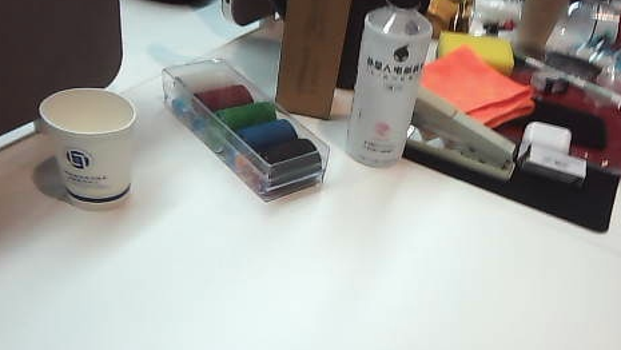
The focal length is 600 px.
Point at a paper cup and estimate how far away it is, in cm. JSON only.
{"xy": [87, 120], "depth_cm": 50.8}
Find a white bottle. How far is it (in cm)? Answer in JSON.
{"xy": [395, 34], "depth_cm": 56.4}
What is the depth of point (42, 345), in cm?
42.9
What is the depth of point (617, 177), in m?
0.73
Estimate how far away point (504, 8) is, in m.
1.08
